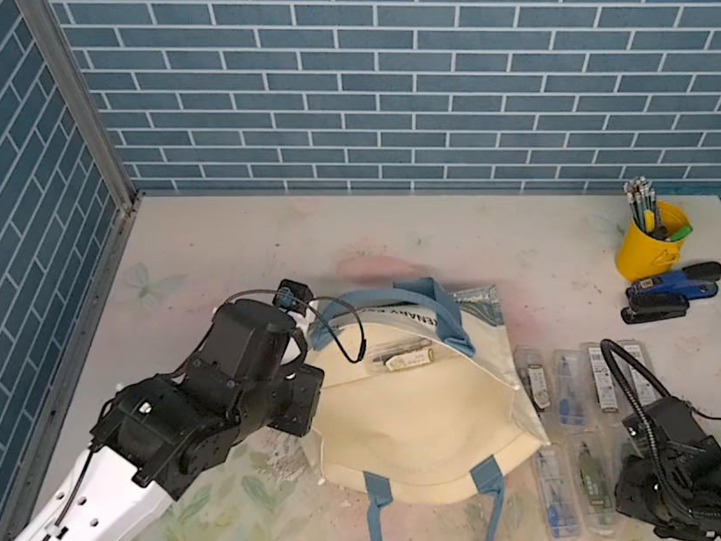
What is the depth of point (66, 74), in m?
1.047
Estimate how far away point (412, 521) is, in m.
0.855
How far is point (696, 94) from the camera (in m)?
1.115
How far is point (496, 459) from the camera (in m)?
0.830
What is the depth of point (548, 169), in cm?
125.1
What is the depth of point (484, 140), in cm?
118.3
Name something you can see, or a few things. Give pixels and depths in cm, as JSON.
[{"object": "clear compass set case", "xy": [529, 363], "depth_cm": 99.7}, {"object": "compass case inside bag", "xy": [401, 361], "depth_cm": 97.0}, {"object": "cream canvas tote bag", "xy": [426, 400], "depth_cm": 96.6}, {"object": "blue stapler", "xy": [700, 279], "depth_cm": 107.2}, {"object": "yellow pen holder cup", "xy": [641, 256], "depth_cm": 104.6}, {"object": "black stapler", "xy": [643, 306], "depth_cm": 104.8}]
